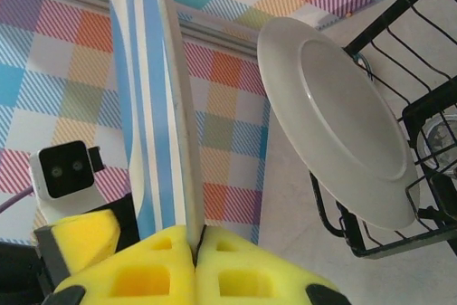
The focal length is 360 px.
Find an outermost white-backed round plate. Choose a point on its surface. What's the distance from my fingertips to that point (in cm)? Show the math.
Where the fingertips would meet: at (194, 246), depth ≈ 9.3 cm
Outermost white-backed round plate: at (344, 131), depth ≈ 25.8 cm
Forward = object depth − fingertip depth = 25.8 − 9.3 = 16.5 cm
Right of the fingertips ≈ 11.2 cm
Down from the fingertips ≈ -2.1 cm
Straight-line distance = √(forward² + right² + down²) = √(16.5² + 11.2² + (-2.1)²) = 20.1 cm
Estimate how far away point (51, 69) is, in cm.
79.2
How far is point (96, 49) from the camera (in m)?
0.838
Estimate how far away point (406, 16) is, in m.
0.611
